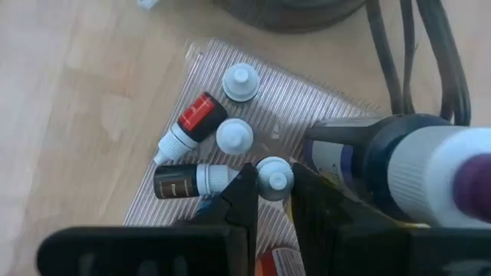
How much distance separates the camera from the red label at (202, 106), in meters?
about 0.131m

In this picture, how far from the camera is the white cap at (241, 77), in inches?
about 4.5in

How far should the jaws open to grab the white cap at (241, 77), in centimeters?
about 1.7cm

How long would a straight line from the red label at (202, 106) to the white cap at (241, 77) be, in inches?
about 1.1in

